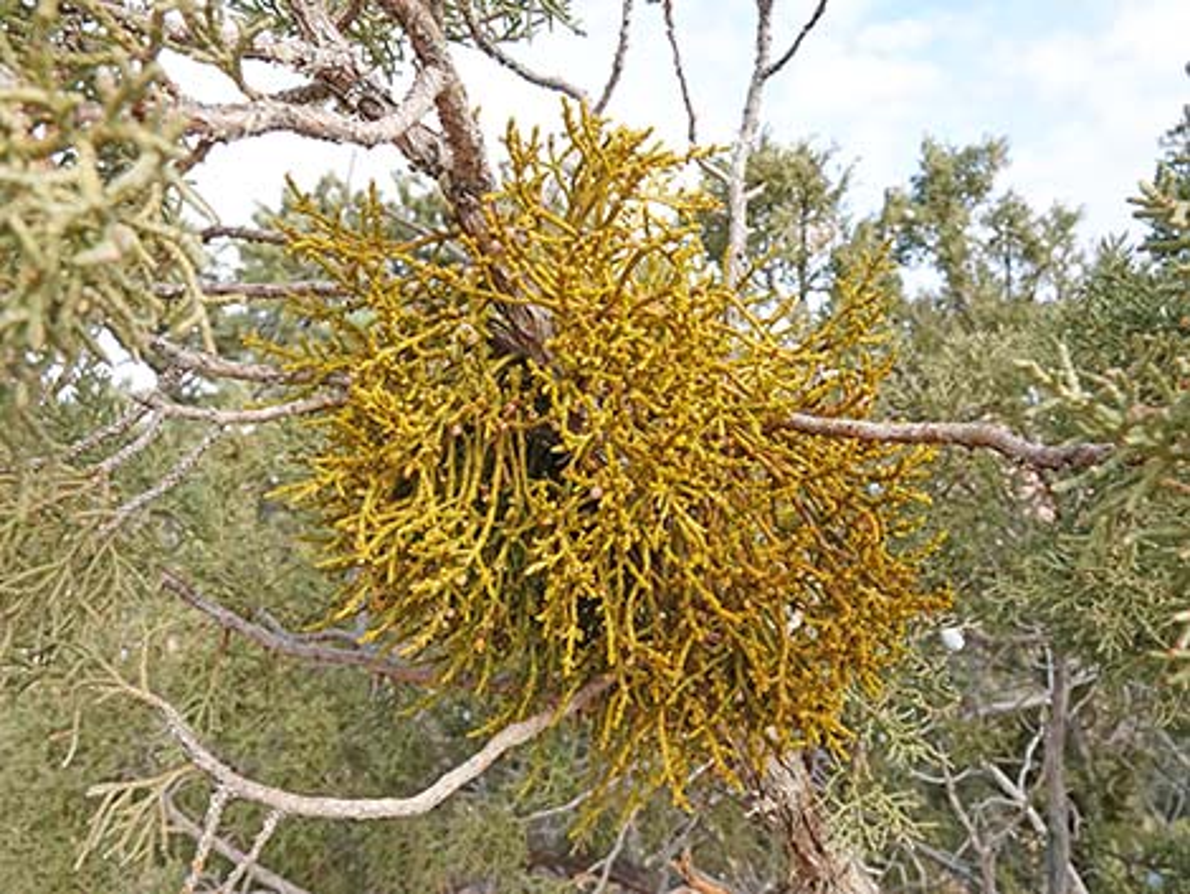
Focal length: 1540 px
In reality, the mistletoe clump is thirty-three centimetres wide.
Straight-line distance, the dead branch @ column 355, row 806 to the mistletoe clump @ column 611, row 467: twenty-two centimetres.
